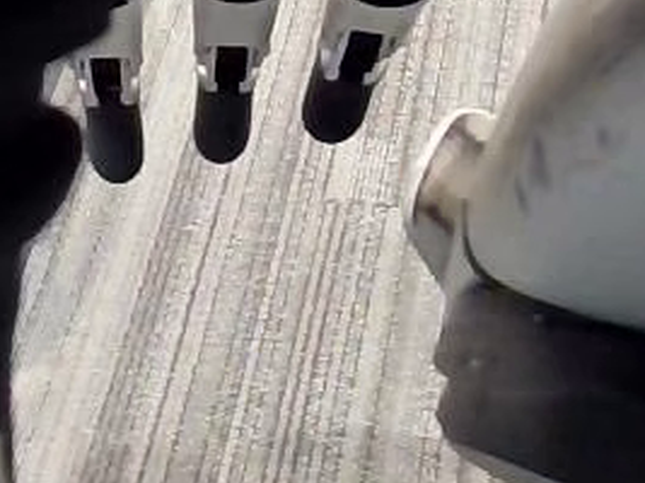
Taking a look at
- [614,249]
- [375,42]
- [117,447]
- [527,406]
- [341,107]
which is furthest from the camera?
[117,447]

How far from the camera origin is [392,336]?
1.460 ft

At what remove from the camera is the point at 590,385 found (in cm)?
13.3

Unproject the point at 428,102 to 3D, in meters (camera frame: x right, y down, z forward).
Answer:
(0.069, -0.092, 0.498)

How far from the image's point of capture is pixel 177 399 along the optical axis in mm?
454

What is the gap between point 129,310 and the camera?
0.48 meters

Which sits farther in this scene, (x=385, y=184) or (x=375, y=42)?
(x=385, y=184)

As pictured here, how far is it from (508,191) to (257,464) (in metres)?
0.34

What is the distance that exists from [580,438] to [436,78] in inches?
15.72

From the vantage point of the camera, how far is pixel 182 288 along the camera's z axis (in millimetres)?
482

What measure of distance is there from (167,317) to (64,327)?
7.8 cm

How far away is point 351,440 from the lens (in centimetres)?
42.7

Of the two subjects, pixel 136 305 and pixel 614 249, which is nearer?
pixel 614 249

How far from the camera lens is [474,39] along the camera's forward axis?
0.51 meters

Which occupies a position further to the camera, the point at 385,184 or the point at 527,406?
the point at 385,184

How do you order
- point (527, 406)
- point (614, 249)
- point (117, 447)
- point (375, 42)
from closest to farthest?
point (614, 249), point (527, 406), point (375, 42), point (117, 447)

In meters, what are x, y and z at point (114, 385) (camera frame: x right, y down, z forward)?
(-0.134, 0.094, 0.466)

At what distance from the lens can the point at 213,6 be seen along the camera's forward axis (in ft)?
0.52

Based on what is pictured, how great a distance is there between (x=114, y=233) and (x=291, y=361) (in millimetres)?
161

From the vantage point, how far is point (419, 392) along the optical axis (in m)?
0.43

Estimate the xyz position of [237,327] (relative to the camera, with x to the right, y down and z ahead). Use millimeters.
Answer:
(-54, 54, 464)

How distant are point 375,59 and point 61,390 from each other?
0.38 metres

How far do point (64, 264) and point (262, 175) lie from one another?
0.517 feet
